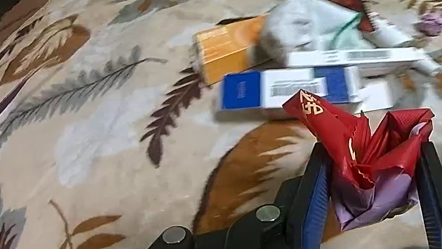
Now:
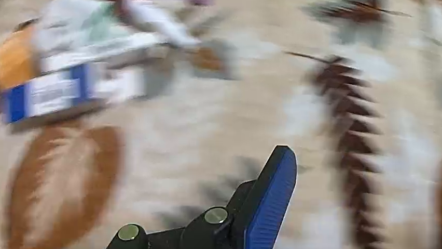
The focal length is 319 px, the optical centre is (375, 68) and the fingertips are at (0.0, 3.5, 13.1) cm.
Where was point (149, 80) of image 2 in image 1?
[395, 95]
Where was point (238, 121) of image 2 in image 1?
out of view
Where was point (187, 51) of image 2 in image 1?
[427, 75]
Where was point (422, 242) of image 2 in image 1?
out of view
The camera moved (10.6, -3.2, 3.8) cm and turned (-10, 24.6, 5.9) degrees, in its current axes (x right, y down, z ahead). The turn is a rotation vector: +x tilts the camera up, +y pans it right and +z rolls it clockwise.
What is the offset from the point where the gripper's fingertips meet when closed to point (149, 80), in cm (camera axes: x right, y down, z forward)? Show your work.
Match in image 1: (395, 95)
Lens distortion: too large to triangulate
Depth ~ 24.4 cm
Right of the camera ~ -21.1 cm
Down from the camera ~ 1.1 cm
Offset = (right, down, depth) - fingertips = (-21.1, 1.1, 24.4) - (0.0, 3.5, 13.1) = (-21.1, -2.4, 11.3) cm
Between the fingers? no
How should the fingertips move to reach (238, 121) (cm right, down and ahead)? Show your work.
Match in image 1: out of view, so can't triangulate
Depth ~ 25.0 cm
Right of the camera ~ -11.6 cm
Down from the camera ~ 4.4 cm
Offset = (right, down, depth) - fingertips = (-11.6, 4.4, 25.0) - (0.0, 3.5, 13.1) = (-11.6, 0.9, 11.9) cm
Between the fingers? no
